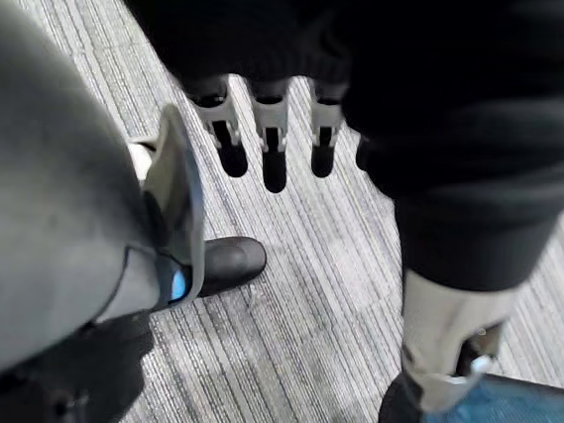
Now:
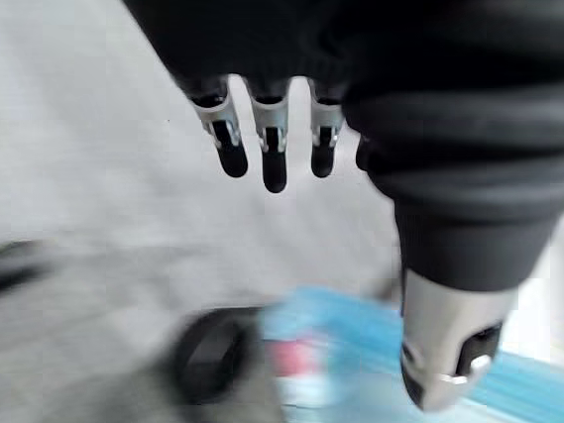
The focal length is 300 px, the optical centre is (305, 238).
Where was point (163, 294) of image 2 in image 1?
[332, 332]
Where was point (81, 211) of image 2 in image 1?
[267, 214]
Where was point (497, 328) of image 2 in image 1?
on the gripper
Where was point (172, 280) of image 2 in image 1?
[345, 316]
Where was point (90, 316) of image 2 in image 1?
[254, 341]
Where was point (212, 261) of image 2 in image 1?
[391, 300]
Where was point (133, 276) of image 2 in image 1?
[305, 301]
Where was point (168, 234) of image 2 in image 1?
[347, 256]
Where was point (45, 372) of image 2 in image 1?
[196, 402]
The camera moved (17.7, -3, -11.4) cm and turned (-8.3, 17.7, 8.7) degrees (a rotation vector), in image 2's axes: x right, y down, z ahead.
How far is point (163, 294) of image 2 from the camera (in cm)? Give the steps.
Same point in image 1: (332, 332)
Lens distortion: small
Corrected for the turn = (332, 332) rotated by (8.3, -17.7, -8.7) degrees = (250, 289)
Disparity in x = 250 − 163 = 87 px
Pixels from centre = 250 − 305 = -55 px
Depth = (focal length × move right − pixels from centre × move ahead) / disparity = (300 × 17.7 − (-55) × (-11.4)) / 87 = (5310 − 627) / 87 = 4683 / 87 = 53.8 cm
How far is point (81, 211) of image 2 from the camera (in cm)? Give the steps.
Same point in image 1: (267, 214)
Lens distortion: small
Corrected for the turn = (267, 214) rotated by (8.3, -17.7, -8.7) degrees = (156, 179)
Disparity in x = 156 − 81 = 75 px
Pixels from centre = 156 − 305 = -149 px
Depth = (focal length × move right − pixels from centre × move ahead) / disparity = (300 × 17.7 − (-149) × (-11.4)) / 75 = (5310 − 1698.6) / 75 = 3611.4 / 75 = 48.2 cm
